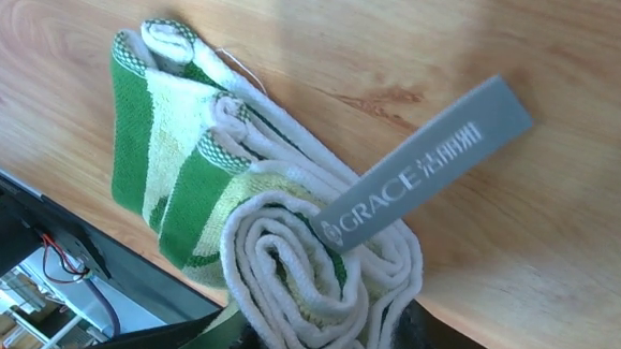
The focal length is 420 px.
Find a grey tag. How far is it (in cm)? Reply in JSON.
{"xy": [487, 117], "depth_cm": 8.2}
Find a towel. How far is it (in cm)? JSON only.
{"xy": [220, 171], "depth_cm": 11.9}
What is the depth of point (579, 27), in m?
0.07
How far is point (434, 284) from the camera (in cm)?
13.7
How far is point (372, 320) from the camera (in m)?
0.12
